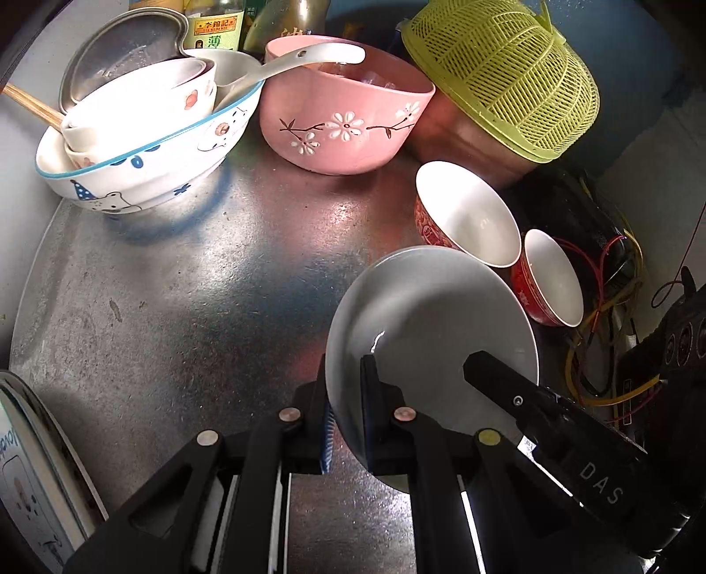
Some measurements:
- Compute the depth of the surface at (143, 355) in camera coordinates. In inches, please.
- That's 5.2 in.
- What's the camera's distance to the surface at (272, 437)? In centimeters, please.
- 6.7 cm from the camera.
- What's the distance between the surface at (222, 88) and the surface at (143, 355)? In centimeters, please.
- About 20.3 cm.
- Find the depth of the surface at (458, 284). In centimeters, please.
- Looks like 13.1 cm.
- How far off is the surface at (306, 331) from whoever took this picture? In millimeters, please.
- Close to 174 mm.
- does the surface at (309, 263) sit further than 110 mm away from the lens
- yes
